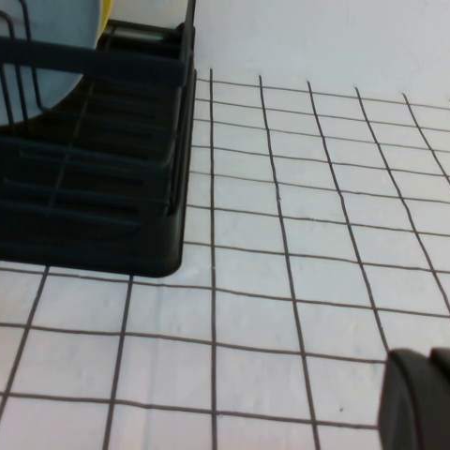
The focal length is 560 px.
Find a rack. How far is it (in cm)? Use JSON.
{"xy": [88, 187], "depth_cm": 39.2}
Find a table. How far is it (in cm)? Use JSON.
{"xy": [322, 233], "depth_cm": 42.9}
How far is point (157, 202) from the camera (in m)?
0.363
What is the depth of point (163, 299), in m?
0.358
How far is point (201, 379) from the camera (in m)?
0.320
